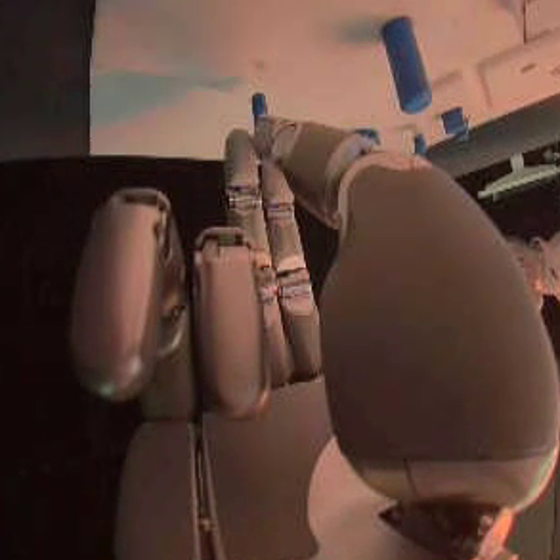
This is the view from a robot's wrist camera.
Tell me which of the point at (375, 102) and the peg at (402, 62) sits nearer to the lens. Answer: The peg at (402, 62).
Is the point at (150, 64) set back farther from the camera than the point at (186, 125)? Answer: No.
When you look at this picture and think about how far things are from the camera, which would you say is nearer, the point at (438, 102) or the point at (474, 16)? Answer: The point at (474, 16).
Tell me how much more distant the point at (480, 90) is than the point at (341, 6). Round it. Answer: About 7 centimetres.
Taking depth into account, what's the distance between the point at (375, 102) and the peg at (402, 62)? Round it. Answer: About 10 centimetres.
